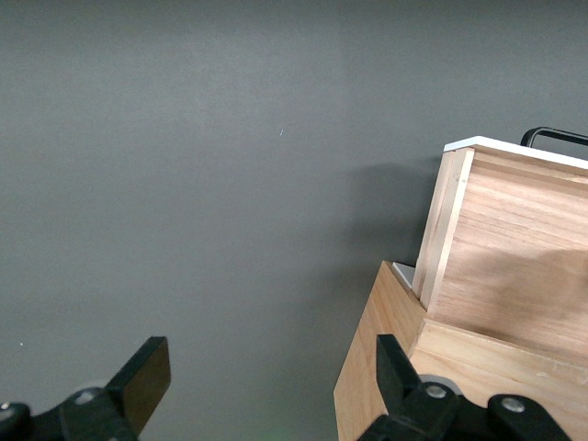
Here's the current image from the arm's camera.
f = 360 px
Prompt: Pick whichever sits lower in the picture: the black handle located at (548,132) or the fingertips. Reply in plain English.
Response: The fingertips are lower in the picture.

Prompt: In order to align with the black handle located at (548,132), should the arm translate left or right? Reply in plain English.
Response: To line up with the black handle located at (548,132), the gripper must shift right.

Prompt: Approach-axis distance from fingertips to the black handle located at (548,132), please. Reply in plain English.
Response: The along-axis distance from the fingertips to the black handle located at (548,132) works out to 25.7 cm.

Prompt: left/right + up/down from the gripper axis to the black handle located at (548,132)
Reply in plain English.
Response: The alignment correction needed for the black handle located at (548,132) in the tool frame is 29.9 cm right and 14.6 cm up.

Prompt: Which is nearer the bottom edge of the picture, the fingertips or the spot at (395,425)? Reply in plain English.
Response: The spot at (395,425) is nearer the bottom of the picture than the fingertips.

